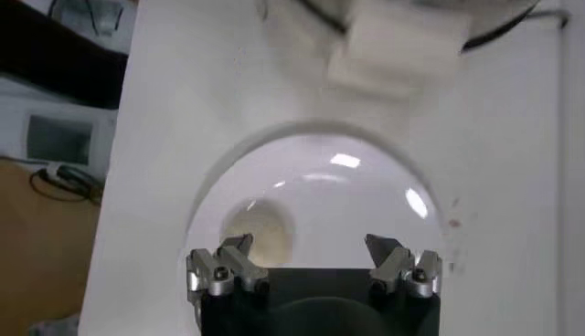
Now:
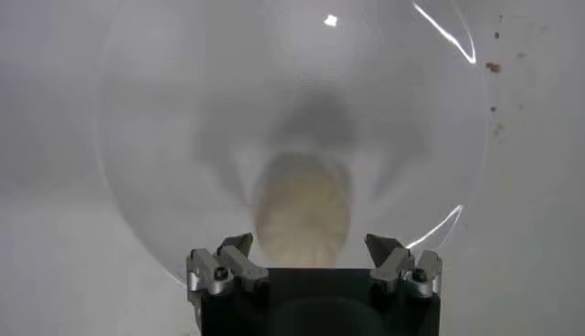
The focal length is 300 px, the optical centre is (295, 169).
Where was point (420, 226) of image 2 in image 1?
out of view
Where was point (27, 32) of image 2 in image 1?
[143, 200]
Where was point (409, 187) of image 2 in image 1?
hidden
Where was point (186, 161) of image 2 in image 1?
hidden
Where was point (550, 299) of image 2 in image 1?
out of view
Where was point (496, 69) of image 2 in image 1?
[457, 225]
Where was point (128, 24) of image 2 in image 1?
[210, 202]
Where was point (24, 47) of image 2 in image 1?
[139, 209]
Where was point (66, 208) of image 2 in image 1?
[150, 321]
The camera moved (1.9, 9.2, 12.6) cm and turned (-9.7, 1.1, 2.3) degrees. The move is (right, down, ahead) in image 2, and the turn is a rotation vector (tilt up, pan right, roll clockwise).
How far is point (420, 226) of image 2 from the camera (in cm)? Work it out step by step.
Match in image 1: out of view, so can't triangulate
Depth: about 27.8 cm
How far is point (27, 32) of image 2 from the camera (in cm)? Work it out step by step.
Match in image 1: (143, 200)
Lens distortion: small
Corrected for the turn = (143, 200) rotated by (9.7, -1.1, -2.3) degrees = (137, 155)
Shift in y = 155 - 32 = 123 px
Pixels from centre = 155 - 169 = -14 px
Depth = (focal length * move down - pixels from centre * move ahead) / shift = (300 * 9.2 - (-14) * 12.6) / 123 = (2760 - (-176.4)) / 123 = 2936.4 / 123 = 23.9 cm
